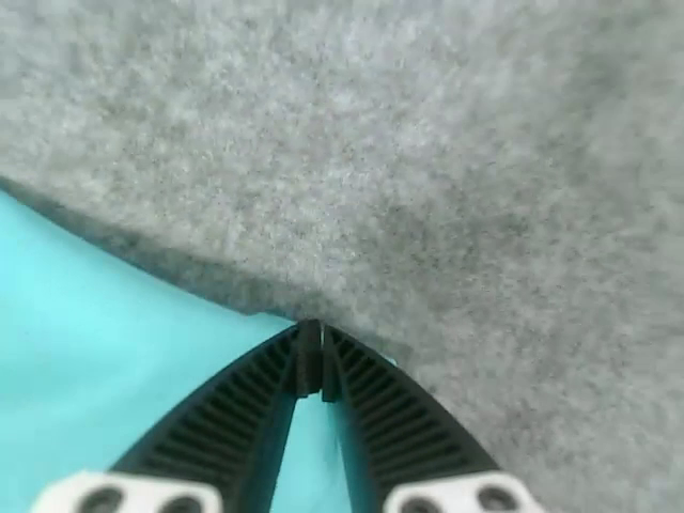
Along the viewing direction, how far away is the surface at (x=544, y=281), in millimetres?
156 mm

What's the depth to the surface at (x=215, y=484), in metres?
0.078 m

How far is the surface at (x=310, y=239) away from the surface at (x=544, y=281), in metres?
0.077 m

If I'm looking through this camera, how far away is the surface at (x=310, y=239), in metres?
0.148 m

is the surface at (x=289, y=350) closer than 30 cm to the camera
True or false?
True

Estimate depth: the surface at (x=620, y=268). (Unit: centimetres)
15.8 cm

